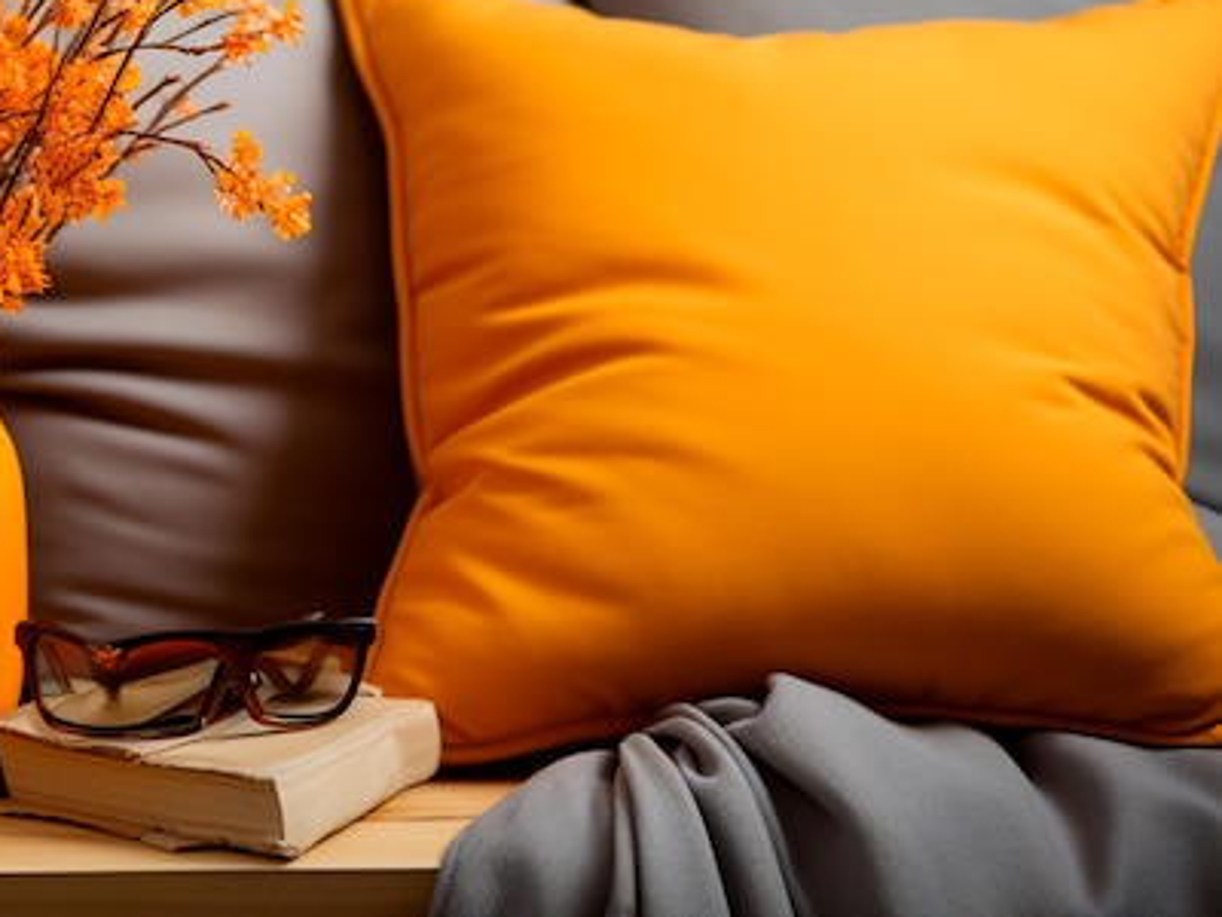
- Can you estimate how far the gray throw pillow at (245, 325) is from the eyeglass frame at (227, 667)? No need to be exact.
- approximately 0.2 m
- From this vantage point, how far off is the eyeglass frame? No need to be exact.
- approximately 1.4 m
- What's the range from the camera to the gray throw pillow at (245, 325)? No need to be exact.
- approximately 1.6 m
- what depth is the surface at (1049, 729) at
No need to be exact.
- approximately 1.5 m
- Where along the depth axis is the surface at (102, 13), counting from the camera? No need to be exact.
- approximately 1.4 m
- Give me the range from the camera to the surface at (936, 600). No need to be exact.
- approximately 1.4 m
